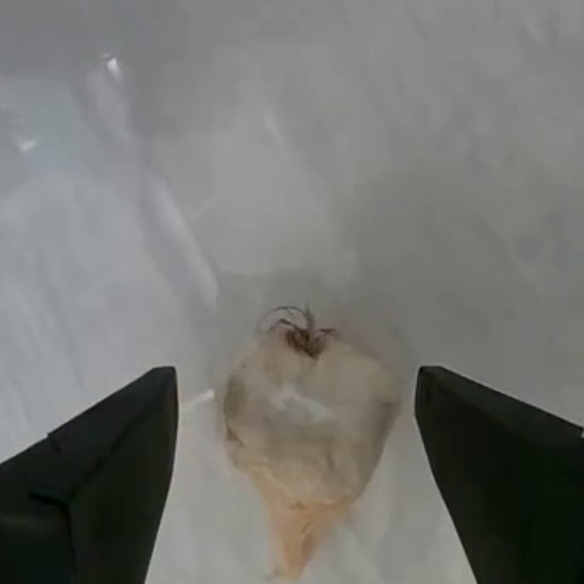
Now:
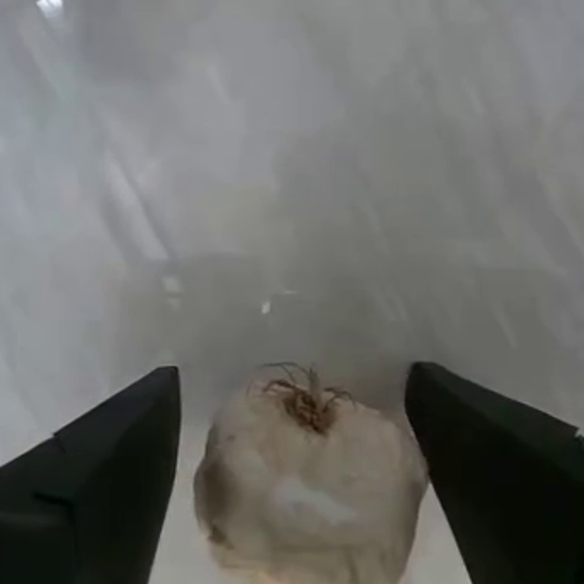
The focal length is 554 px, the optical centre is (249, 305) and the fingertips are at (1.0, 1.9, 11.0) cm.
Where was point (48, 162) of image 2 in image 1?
[107, 199]
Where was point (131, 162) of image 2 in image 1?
[183, 198]
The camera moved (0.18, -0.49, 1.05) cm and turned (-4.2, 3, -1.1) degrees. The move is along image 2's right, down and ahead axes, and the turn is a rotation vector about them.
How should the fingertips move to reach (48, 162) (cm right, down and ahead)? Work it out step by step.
Match in image 1: (107, 199)
Lens distortion: small
With the camera's turn undone = (107, 199) rotated by (4.2, -3, 1.1) degrees = (75, 151)
Shift in x = 75 - 48 = 27 px
Pixels from centre = 75 - 249 = -174 px
Depth = (focal length × move right - pixels from centre × move ahead) / shift = (554 × 0.18 - (-174) × 1.05) / 27 = (99.72 - (-182.7)) / 27 = 282.42 / 27 = 10.5 cm
Right of the camera = (x - centre x) × depth / focal length = (48 - 249) × 10.5 / 554 = -3.8 cm
Down from the camera = (y - centre y) × depth / focal length = (162 - 305) × 10.5 / 554 = -2.7 cm
Offset = (right, down, depth) - fingertips = (-3.8, -2.7, 10.5) - (1.0, 1.9, 11.0) = (-4.8, -4.6, -0.5) cm
Between the fingers? no
